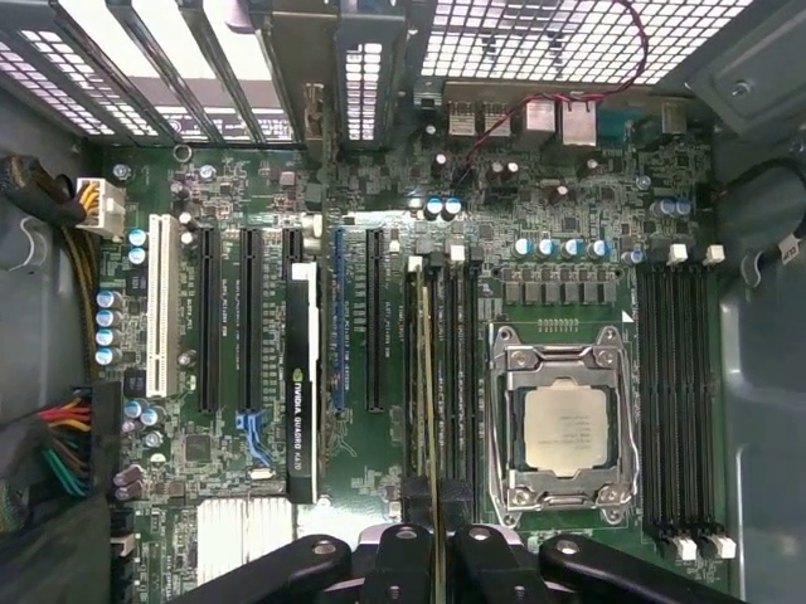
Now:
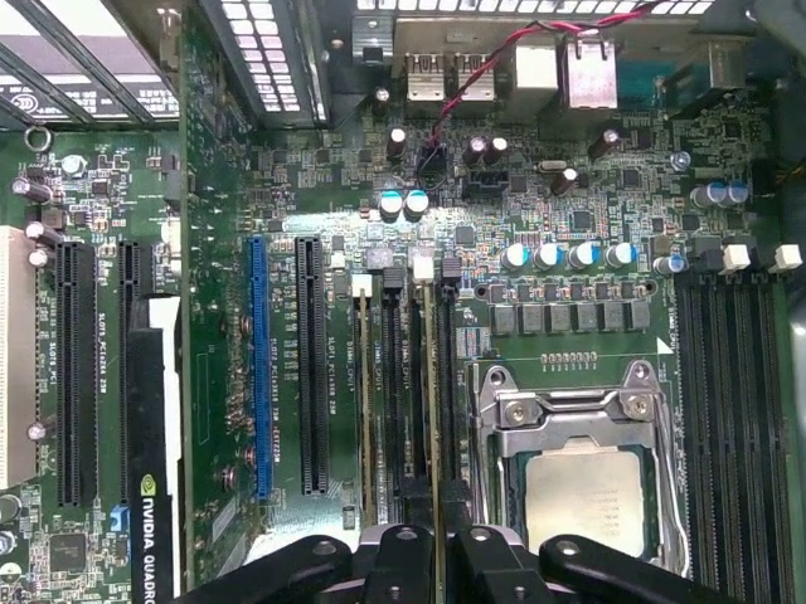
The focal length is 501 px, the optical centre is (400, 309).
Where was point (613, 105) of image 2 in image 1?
[593, 143]
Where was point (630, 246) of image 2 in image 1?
[604, 243]
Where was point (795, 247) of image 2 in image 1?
[720, 247]
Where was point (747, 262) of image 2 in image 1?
[685, 256]
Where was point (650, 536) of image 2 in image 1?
[612, 452]
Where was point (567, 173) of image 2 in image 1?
[560, 189]
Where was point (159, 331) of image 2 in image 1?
[306, 281]
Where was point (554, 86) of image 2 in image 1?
[552, 129]
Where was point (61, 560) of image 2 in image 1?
[193, 453]
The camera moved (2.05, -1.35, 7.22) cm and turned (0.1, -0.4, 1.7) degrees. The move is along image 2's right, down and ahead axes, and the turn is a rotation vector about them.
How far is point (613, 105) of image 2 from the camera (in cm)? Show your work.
In image 1: (593, 143)
Lens distortion: small
Without the rotation = (593, 143) rotated by (-0.1, 0.4, -1.7) degrees = (592, 138)
Parallax in y = 138 - 105 = 33 px
Pixels from centre = 138 - 309 = -171 px
Depth = (focal length * move down - pixels from centre * move ahead) / parallax = (501 * (-1.35) - (-171) * 7.22) / 33 = (-676.35 - (-1234.62)) / 33 = 558.27 / 33 = 16.9 cm
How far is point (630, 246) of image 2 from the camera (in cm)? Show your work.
In image 1: (604, 243)
Lens distortion: small
Without the rotation = (604, 243) rotated by (-0.1, 0.4, -1.7) degrees = (606, 238)
Parallax in x = 606 - 630 = -24 px
Pixels from centre = 606 - 400 = 206 px
Depth = (focal length * move right - pixels from centre * move ahead) / parallax = (501 * 2.05 - 206 * 7.22) / (-24) = (1027.05 - 1487.32) / (-24) = -460.27 / (-24) = 19.2 cm
